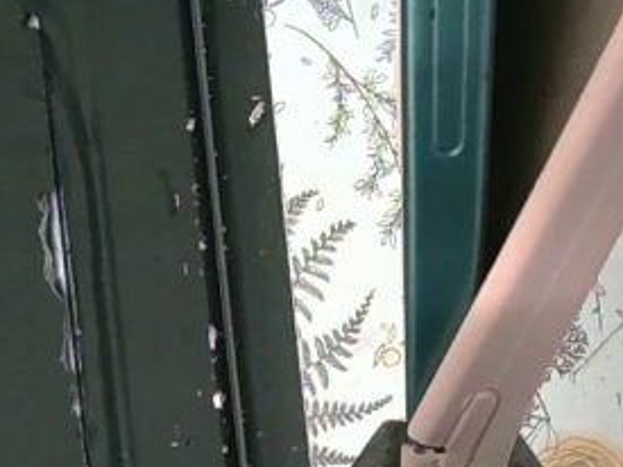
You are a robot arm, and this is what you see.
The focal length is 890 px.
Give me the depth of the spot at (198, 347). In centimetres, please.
approximately 37.6 centimetres
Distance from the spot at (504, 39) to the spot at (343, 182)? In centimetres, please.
approximately 26.6 centimetres
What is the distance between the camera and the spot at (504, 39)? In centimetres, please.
approximately 9.9 centimetres
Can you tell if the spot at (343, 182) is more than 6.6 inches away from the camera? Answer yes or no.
yes
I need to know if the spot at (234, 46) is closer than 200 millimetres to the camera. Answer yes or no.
no
